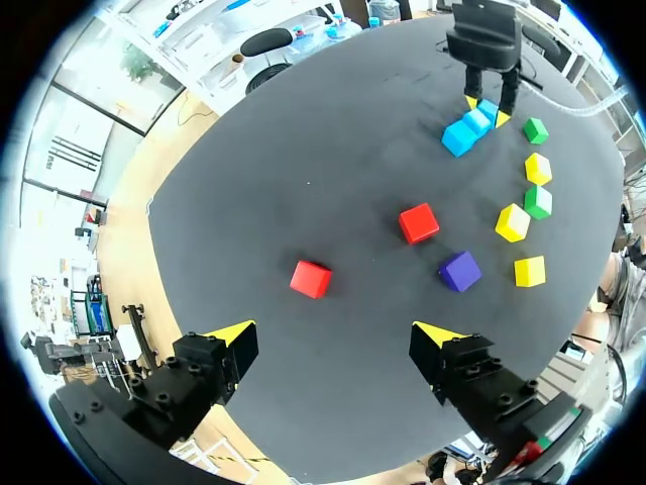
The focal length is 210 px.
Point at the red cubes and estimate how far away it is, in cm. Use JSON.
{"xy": [418, 222], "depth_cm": 19.2}
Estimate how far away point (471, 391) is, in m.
0.044
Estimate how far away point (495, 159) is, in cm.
20.3
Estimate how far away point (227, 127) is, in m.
0.312
